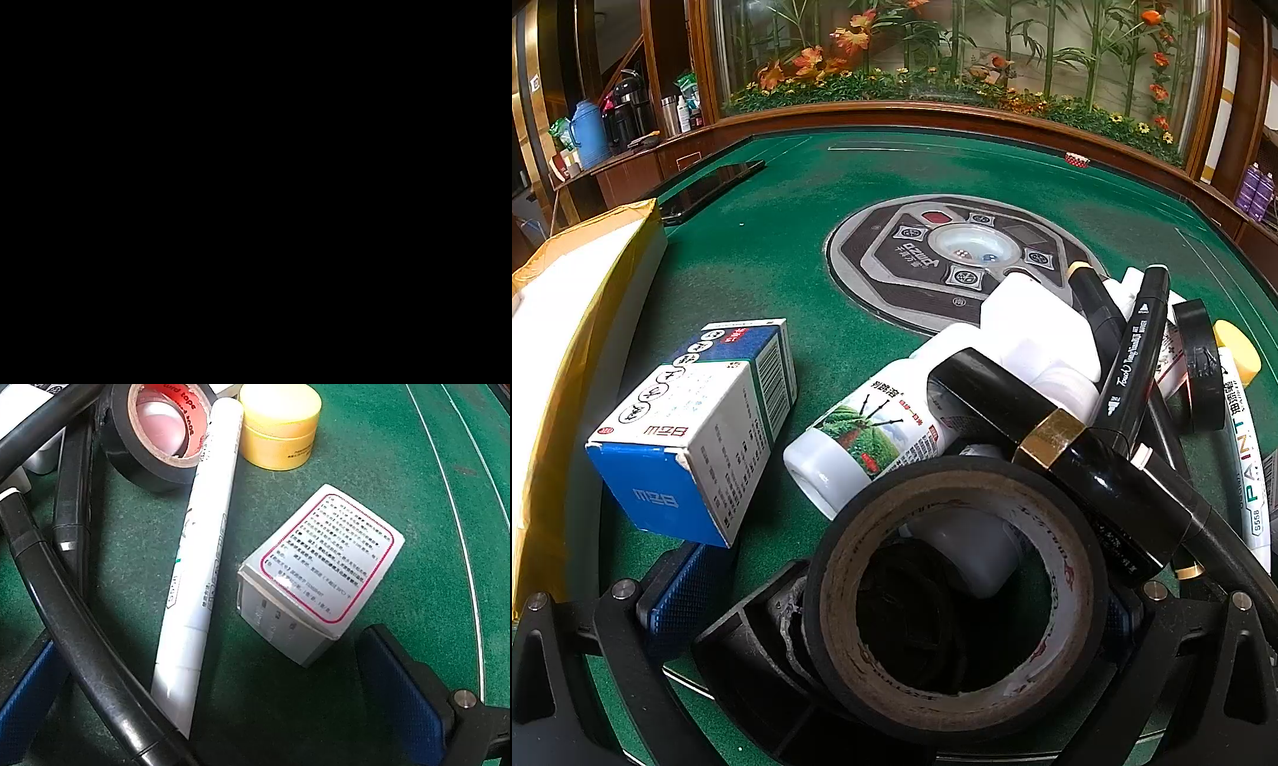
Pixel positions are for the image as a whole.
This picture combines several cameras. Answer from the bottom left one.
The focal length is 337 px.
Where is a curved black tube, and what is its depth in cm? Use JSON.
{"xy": [88, 641], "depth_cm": 8.4}
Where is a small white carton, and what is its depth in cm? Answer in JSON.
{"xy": [323, 570], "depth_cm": 9.2}
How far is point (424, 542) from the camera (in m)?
0.14
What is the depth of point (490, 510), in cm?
15.2
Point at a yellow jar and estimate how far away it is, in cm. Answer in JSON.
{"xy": [279, 420], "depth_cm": 14.1}
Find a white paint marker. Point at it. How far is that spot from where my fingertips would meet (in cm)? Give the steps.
Where the fingertips would meet: pixel (219, 620), depth ≈ 12.9 cm
White paint marker: pixel (202, 554), depth ≈ 11.0 cm
Forward = object depth − fingertip depth = 11.0 − 12.9 = -1.9 cm
Right of the fingertips ≈ -0.6 cm
Down from the fingertips ≈ -2.8 cm
Total distance = √(forward² + right² + down²) = √((-1.9)² + (-0.6)² + (-2.8)²) = 3.4 cm
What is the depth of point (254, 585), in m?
0.09
